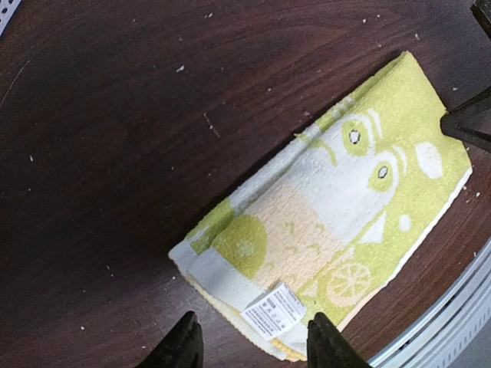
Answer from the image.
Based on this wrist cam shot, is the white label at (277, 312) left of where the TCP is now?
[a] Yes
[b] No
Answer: [b]
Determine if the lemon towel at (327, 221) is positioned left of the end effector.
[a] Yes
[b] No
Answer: [b]
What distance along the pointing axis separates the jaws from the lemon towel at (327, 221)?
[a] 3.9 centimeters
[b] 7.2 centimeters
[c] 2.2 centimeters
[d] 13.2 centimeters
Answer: [b]
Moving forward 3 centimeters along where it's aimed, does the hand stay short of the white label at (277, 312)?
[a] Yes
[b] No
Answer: [a]
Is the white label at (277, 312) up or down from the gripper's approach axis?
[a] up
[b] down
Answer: [b]
